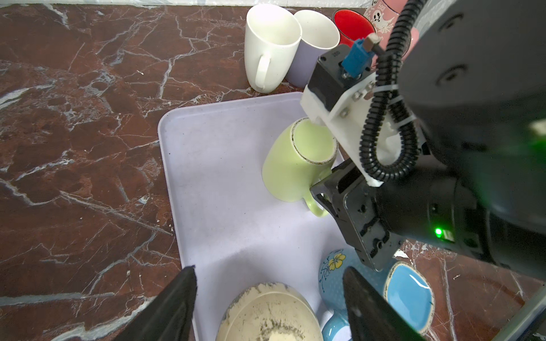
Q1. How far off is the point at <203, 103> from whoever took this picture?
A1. ~320mm.

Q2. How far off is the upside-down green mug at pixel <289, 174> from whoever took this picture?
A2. ~223mm.

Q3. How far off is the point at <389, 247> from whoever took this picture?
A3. ~150mm.

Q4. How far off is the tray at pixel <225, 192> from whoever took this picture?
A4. ~273mm.

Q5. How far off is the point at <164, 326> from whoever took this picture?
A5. ~69mm.

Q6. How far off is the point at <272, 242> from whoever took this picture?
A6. ~264mm.

